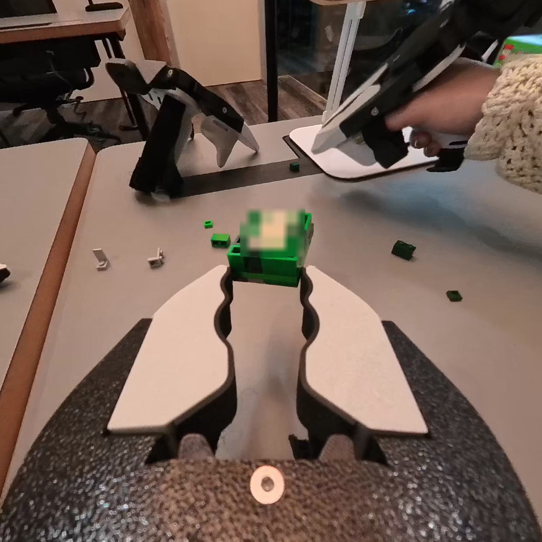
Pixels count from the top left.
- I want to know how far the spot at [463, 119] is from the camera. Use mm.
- 233 millimeters
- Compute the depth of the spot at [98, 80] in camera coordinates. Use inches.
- 114.9 inches
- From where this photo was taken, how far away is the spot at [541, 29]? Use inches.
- 106.9 inches
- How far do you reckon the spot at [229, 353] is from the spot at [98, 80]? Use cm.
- 382.7 centimeters
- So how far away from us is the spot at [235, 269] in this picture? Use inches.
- 5.2 inches
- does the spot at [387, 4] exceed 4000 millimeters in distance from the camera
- No
